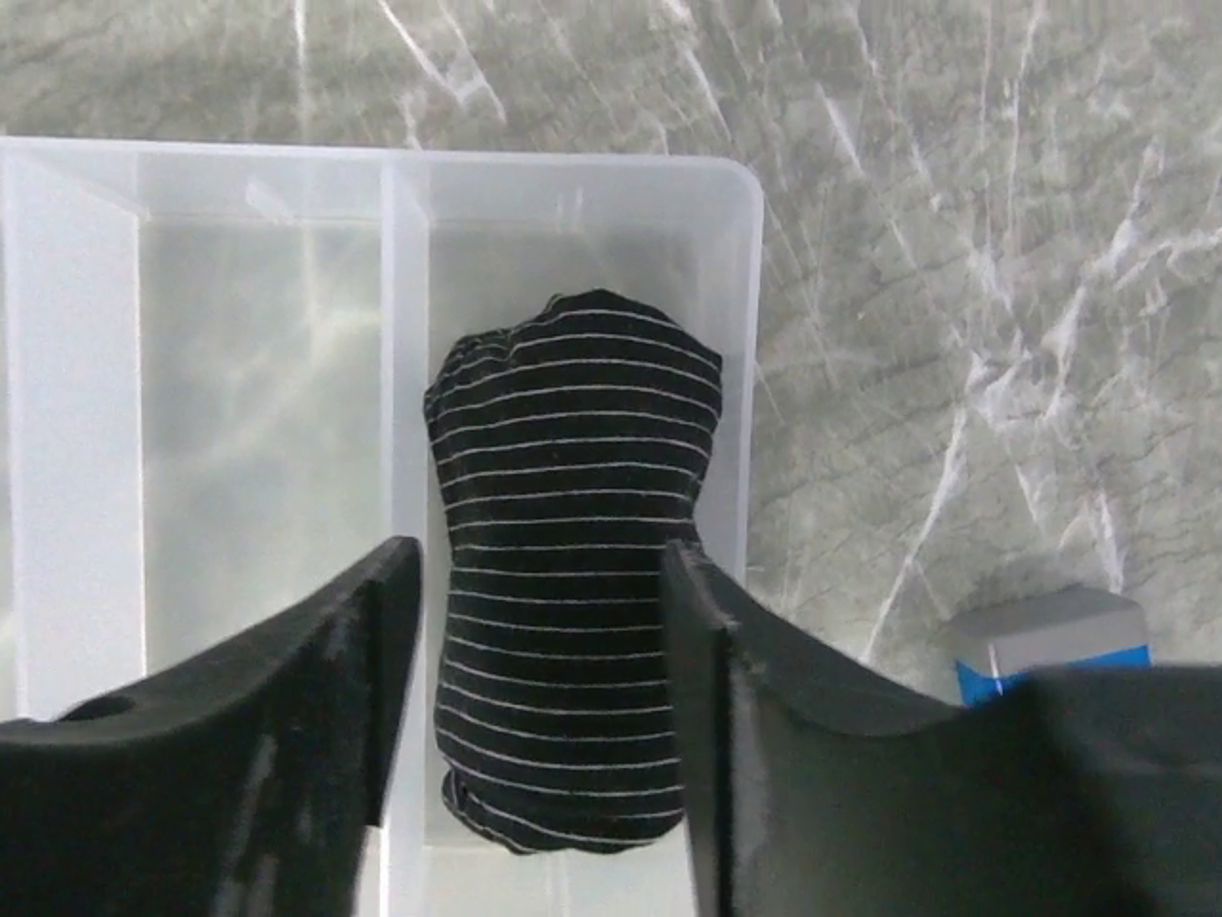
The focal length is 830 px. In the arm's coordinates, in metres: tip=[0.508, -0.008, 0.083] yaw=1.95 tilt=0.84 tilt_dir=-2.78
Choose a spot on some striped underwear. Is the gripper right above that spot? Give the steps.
Striped underwear: at (573, 400)
Spot straight below the gripper: (544, 545)
Offset right in the picture ≈ 0.006 m
Offset up in the picture ≈ 0.029 m
Picture right, in the arm's axes = (cos(yaw), sin(yaw)) = (cos(1.95), sin(1.95)) = (-0.370, 0.929)
Picture up, in the arm's axes = (-sin(yaw), cos(yaw)) = (-0.929, -0.370)
Move = offset right × picture right + offset up × picture up = 0.006 × (-0.370, 0.929) + 0.029 × (-0.929, -0.370) = (-0.029, -0.005) m
Target = tip + move = (0.508, -0.008) + (-0.029, -0.005) = (0.479, -0.013) m
Distance to move = √((-0.029)² + (-0.005)²) = 0.029 m
Lined up (within 0.02 m)? 0.029 ≥ 0.02, so no
